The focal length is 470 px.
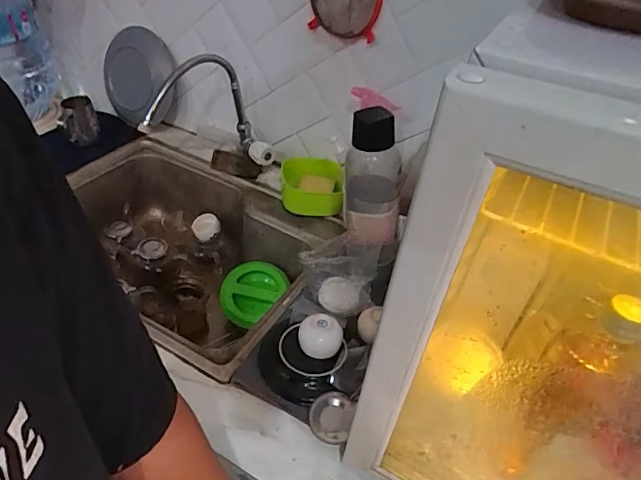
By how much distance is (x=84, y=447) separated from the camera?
0.878 ft

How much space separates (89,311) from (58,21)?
1.311 meters

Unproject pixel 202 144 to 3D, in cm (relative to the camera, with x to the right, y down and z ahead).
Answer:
(-29.7, -23.9, 116.2)

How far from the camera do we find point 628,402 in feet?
1.326

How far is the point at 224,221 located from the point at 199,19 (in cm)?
45.7

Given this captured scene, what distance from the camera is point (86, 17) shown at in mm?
1229

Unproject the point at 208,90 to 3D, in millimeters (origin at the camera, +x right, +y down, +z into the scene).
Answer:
(-256, -342, 1055)

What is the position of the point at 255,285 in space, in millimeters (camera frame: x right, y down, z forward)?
(-129, 91, 927)

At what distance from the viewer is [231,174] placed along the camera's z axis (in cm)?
100.7

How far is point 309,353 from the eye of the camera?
2.072 ft

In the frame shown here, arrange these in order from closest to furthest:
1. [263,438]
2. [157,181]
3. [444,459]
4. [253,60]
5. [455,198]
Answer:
[455,198] → [444,459] → [263,438] → [253,60] → [157,181]

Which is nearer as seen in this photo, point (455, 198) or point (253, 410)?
point (455, 198)

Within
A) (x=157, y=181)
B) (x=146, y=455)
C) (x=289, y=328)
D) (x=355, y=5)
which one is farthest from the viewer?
(x=157, y=181)

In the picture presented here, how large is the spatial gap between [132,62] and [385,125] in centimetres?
74.6

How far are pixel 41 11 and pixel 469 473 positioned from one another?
1.512m

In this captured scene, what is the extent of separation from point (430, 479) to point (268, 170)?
2.364 ft

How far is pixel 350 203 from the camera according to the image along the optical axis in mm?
777

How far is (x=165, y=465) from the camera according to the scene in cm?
35.4

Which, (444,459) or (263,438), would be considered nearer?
(444,459)

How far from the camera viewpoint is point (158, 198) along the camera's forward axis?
114.9 centimetres

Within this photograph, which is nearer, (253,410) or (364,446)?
(364,446)

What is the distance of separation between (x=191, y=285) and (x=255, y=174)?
281mm

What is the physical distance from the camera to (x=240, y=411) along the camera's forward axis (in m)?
0.611
